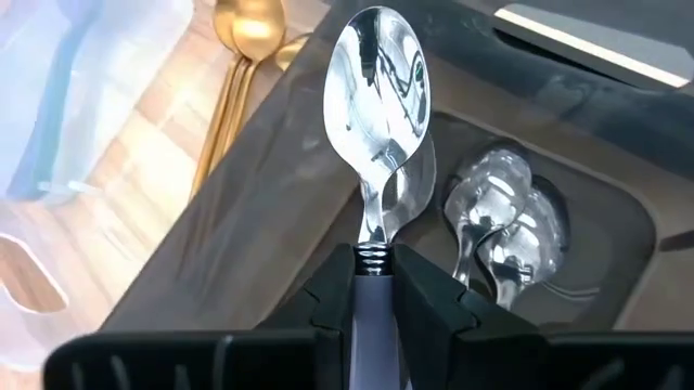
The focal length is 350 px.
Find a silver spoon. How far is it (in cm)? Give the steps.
Position in the image: (522, 252)
Edge pixels: (505, 228), (557, 268)
Span in pixels = √((557 - 505)² + (268 - 228)²) = 66 px
Physical span ≈ 2.6 cm
Distance = focal length × physical span / span in pixels = 350 × 2.6 / 66 = 13.8 cm
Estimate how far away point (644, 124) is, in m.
0.154
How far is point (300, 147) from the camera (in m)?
0.201
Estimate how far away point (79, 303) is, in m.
0.210
